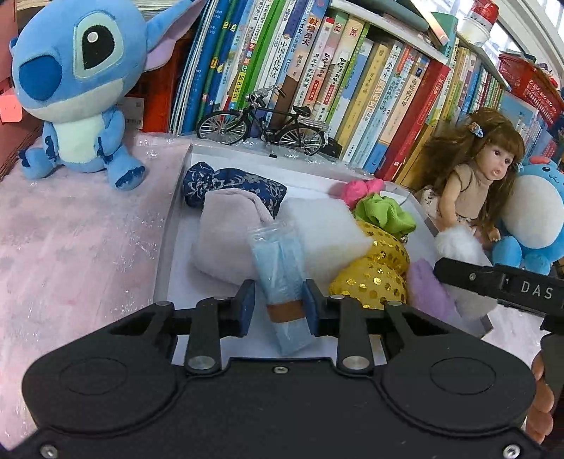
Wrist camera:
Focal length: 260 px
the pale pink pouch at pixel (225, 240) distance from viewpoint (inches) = 6.6
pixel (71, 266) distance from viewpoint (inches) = 5.7
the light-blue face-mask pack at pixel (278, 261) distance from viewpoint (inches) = 5.9
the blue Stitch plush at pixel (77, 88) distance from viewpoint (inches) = 5.3
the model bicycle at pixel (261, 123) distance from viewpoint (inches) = 13.5
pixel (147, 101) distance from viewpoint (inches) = 10.7
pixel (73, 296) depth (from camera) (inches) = 5.2
